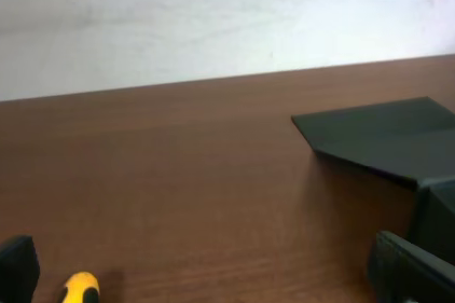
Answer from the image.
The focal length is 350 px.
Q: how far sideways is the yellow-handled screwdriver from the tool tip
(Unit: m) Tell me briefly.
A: 0.089 metres to the left to line up with the yellow-handled screwdriver.
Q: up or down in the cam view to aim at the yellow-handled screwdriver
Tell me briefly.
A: Go down to aim at the yellow-handled screwdriver.
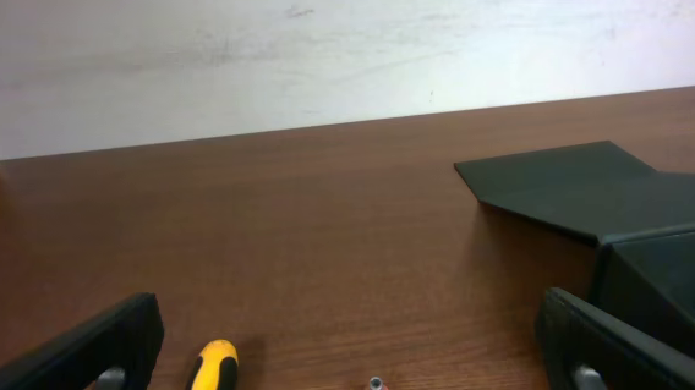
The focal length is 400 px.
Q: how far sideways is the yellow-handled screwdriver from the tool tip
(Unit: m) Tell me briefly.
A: 0.085 metres to the left to line up with the yellow-handled screwdriver.
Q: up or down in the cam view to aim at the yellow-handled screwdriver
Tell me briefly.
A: Go down to aim at the yellow-handled screwdriver.
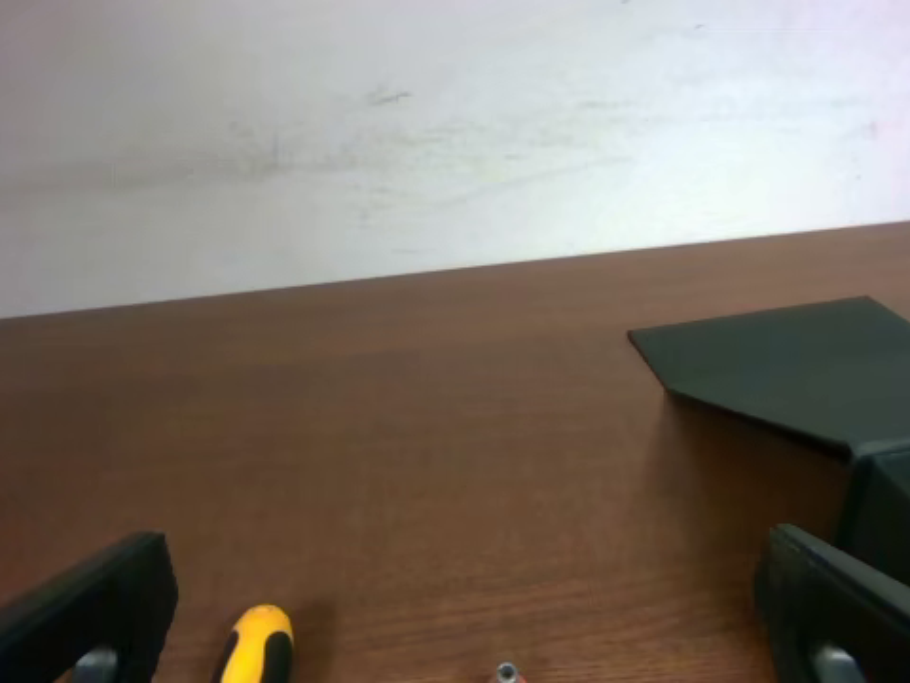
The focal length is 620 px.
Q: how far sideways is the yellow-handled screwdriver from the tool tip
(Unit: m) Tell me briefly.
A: 0.081 metres to the left to line up with the yellow-handled screwdriver.
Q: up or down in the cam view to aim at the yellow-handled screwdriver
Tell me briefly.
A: Go down to aim at the yellow-handled screwdriver.
